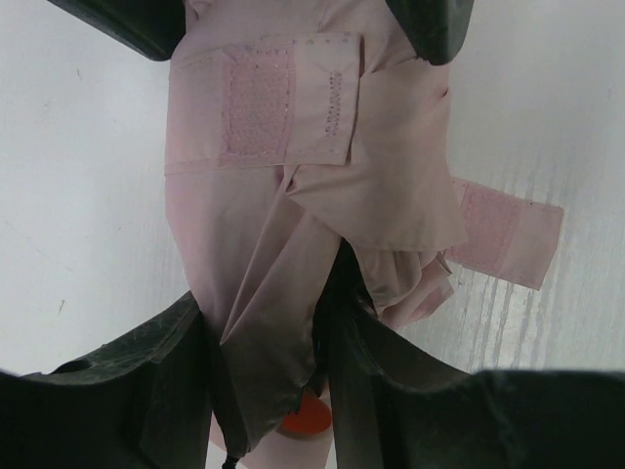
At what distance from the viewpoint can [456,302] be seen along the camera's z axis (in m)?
0.161

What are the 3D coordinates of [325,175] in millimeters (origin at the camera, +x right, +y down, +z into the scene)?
(3, -13, 98)

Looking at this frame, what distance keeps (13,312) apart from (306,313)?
0.177 m

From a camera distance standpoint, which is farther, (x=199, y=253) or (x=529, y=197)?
(x=529, y=197)

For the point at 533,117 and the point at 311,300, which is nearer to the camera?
the point at 311,300

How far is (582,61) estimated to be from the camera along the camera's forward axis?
0.491 feet

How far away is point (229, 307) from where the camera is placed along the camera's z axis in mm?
107

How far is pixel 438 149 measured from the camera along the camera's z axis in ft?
0.347

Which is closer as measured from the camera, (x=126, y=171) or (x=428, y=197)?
(x=428, y=197)

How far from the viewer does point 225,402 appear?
11.0cm

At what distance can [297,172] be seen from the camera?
0.099 metres

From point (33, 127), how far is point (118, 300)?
92 mm

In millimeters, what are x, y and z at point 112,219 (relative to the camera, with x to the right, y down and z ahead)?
(-91, -7, 187)

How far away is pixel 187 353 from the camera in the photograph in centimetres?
8.8

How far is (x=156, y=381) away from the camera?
68 millimetres

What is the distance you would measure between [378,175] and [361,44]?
0.029 metres

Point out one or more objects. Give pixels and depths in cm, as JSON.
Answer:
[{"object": "pink cloth", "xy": [280, 225], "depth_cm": 10.1}, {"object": "velcro strap", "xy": [270, 112], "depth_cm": 10.0}]
